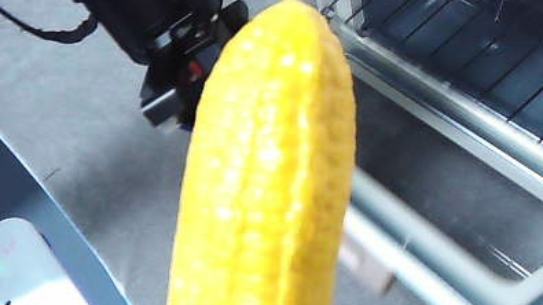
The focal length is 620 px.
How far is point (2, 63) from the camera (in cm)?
67.3
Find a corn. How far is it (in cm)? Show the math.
Location: (266, 188)
Endpoints: (171, 280), (329, 298)
Span in the image = √((329 − 171)² + (298 − 280)²) = 159 px
Physical span ≈ 3.3 cm
Depth = focal length × physical span / span in the image = 620 × 3.3 / 159 = 12.9 cm
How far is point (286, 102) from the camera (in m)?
0.117
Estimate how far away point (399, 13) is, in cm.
50.8
